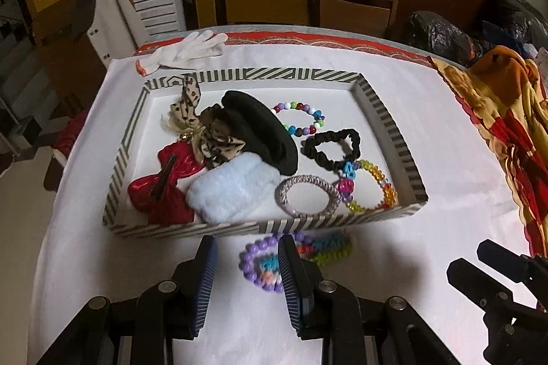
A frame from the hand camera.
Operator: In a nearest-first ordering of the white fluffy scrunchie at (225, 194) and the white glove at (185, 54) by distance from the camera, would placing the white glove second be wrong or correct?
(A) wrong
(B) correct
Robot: B
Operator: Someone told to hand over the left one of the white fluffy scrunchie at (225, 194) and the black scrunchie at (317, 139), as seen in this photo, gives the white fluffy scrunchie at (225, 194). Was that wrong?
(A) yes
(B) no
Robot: B
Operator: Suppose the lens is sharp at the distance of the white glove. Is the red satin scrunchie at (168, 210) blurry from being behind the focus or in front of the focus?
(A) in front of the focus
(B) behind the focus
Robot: A
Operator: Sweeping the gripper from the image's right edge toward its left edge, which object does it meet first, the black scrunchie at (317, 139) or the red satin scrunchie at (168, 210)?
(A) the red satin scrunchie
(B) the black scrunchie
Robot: B
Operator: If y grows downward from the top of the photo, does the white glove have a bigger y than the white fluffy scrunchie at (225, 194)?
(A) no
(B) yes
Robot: A
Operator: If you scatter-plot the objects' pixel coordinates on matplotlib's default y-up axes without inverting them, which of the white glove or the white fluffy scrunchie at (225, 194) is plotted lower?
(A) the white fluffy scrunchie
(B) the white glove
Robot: B
